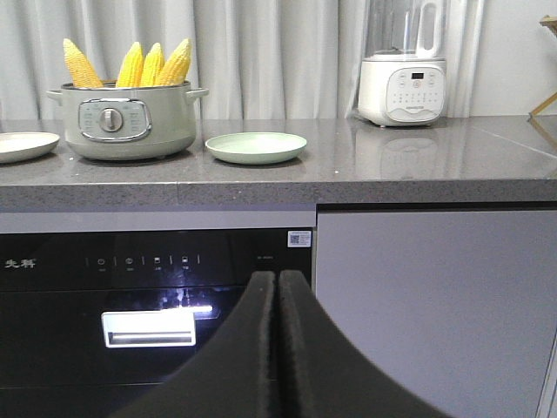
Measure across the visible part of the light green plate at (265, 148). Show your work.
Physical size ≈ 18.6 cm
Edge pixels: (207, 148), (303, 148)
Apparent size = 303 − 207 = 96 px
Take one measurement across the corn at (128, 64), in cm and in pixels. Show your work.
Physical size ≈ 4.4 cm
Edge pixels: (121, 63), (142, 67)
Apparent size = √((142 − 121)² + (67 − 63)²) = 21 px
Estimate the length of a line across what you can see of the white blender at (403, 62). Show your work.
Physical size ≈ 20.5 cm
Edge pixels: (362, 62), (445, 63)
Apparent size = √((445 − 362)² + (63 − 62)²) = 83 px
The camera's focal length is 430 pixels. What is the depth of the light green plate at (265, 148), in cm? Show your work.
Depth = focal length × physical size ÷ apparent size = 430 × 18.6 ÷ 96 = 83.3 cm
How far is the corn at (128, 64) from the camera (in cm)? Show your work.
Depth = focal length × physical size ÷ apparent size = 430 × 4.4 ÷ 21 = 90.1 cm
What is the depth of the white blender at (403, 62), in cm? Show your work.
Depth = focal length × physical size ÷ apparent size = 430 × 20.5 ÷ 83 = 106.2 cm
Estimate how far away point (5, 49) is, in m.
1.21
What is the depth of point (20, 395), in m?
0.83
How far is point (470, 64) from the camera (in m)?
1.25
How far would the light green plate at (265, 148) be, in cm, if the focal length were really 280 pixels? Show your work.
Depth = focal length × physical size ÷ apparent size = 280 × 18.6 ÷ 96 = 54.2 cm
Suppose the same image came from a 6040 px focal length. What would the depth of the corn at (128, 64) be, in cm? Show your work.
Depth = focal length × physical size ÷ apparent size = 6040 × 4.4 ÷ 21 = 1265.5 cm
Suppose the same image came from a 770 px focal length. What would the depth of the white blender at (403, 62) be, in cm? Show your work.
Depth = focal length × physical size ÷ apparent size = 770 × 20.5 ÷ 83 = 190.2 cm
